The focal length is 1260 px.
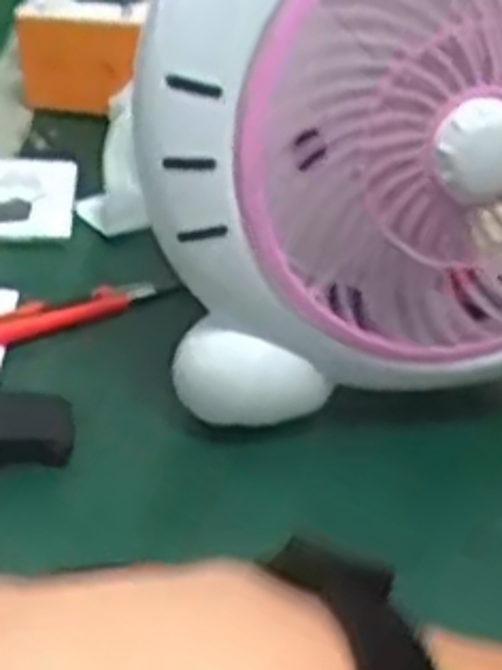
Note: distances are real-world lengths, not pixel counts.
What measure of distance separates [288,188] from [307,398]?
100 mm

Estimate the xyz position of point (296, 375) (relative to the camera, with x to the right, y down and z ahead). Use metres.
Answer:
(0.020, 0.018, 0.566)

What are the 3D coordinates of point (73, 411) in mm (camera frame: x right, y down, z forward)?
(-83, 36, 592)

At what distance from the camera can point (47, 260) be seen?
0.74m

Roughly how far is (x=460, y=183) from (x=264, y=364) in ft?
0.39

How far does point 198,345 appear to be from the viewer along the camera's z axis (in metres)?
0.56

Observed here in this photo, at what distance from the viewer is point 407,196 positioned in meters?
0.51

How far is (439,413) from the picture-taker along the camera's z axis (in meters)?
0.58

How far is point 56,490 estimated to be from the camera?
567 mm

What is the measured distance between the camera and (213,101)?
1.642 feet

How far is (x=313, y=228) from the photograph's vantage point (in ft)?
1.81

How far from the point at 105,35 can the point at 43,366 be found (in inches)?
11.74

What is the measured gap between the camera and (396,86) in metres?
0.50

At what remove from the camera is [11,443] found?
1.815 ft

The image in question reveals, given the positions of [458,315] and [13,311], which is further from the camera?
[13,311]

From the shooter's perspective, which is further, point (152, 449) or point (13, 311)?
point (13, 311)

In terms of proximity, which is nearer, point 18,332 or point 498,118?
point 498,118

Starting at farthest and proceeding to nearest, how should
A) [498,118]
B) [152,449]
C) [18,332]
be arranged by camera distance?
[18,332], [152,449], [498,118]

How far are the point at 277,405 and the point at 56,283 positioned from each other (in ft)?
0.71

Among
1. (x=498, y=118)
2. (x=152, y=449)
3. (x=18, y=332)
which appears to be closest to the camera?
(x=498, y=118)

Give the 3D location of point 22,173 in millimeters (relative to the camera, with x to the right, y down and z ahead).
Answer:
(-142, -99, 799)

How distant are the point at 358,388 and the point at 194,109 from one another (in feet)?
0.48

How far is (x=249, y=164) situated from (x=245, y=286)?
0.05m
